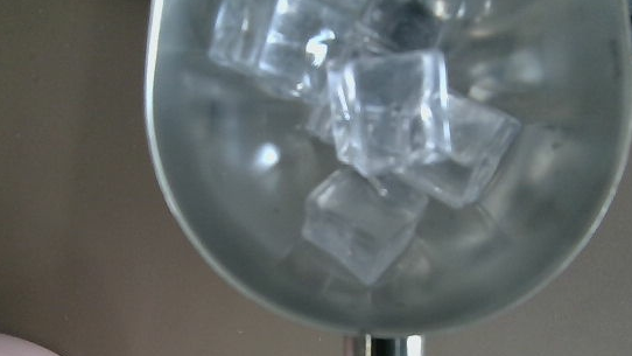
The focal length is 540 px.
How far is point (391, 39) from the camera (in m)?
0.100
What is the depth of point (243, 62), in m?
0.097
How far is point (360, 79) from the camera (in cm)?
9.7
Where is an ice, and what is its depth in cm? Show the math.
Location: (365, 227)
Edges: (321, 183), (405, 248)
Apparent span = sqrt((405 - 321)^2 + (248 - 183)^2) = 106 px
Real span: about 1.9 cm
Depth = focal length * real span / apparent span = 540 * 1.9 / 106 = 9.7 cm
